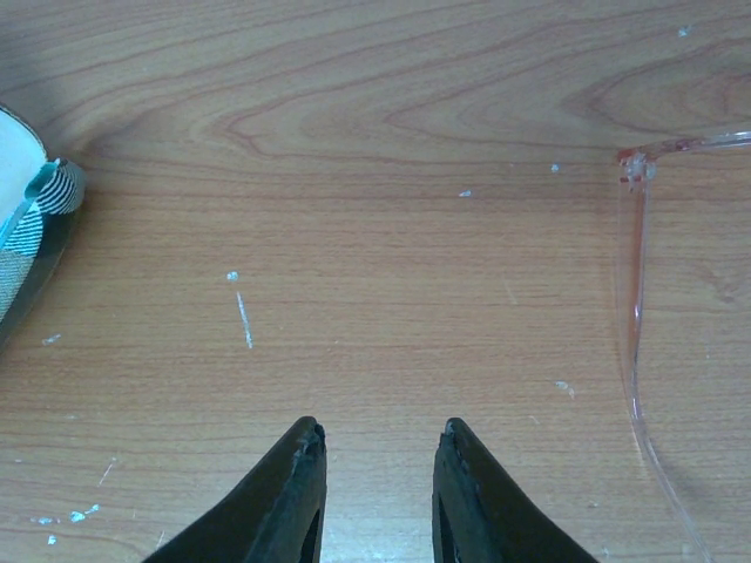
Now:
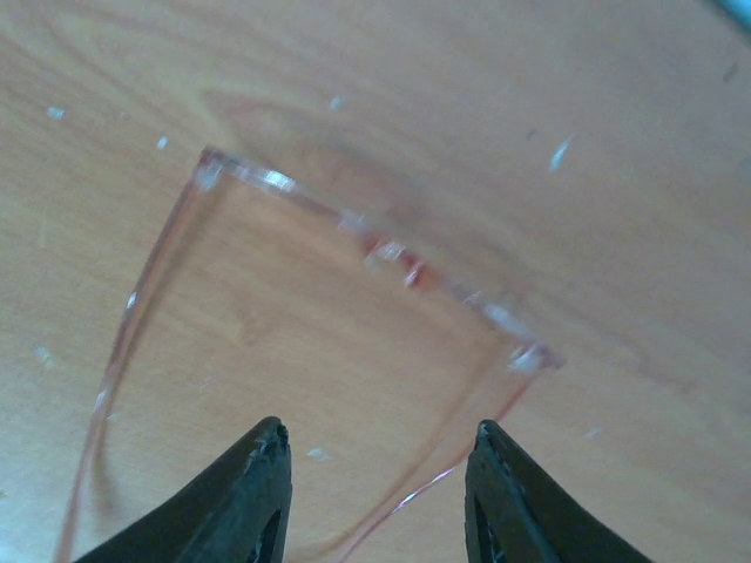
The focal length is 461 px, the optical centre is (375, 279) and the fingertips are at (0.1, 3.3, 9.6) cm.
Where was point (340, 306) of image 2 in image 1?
out of view
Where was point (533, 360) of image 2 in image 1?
out of view
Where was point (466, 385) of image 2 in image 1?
out of view
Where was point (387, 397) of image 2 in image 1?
out of view
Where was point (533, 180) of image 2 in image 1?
out of view
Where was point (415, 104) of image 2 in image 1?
out of view
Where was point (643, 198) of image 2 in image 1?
out of view
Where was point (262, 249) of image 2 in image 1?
[691, 211]
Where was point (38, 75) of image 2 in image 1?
[437, 174]
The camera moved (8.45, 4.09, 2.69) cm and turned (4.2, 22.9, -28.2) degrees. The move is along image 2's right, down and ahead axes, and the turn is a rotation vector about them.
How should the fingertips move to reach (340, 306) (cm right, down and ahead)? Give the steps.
Same point in image 1: out of view, so can't triangulate
Depth by eye ≈ 18.5 cm
Right of the camera = (x - centre x) × depth / focal length = (340 - 375) × 18.5 / 461 = -1.4 cm
Down from the camera = (y - centre y) × depth / focal length = (306 - 279) × 18.5 / 461 = 1.1 cm
From the fingertips = (right, down, depth) - fingertips = (-1.4, 1.1, 18.5) - (0.1, 3.3, 9.6) = (-1.5, -2.2, 8.9) cm
Would the fingertips close on that exact spot? no
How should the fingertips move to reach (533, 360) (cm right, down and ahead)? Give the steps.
Same point in image 1: out of view, so can't triangulate
Depth by eye ≈ 21.0 cm
Right of the camera = (x - centre x) × depth / focal length = (533 - 375) × 21.0 / 461 = 7.2 cm
Down from the camera = (y - centre y) × depth / focal length = (360 - 279) × 21.0 / 461 = 3.7 cm
From the fingertips = (right, down, depth) - fingertips = (7.2, 3.7, 21.0) - (0.1, 3.3, 9.6) = (7.1, 0.4, 11.4) cm
Would the fingertips close on that exact spot? no
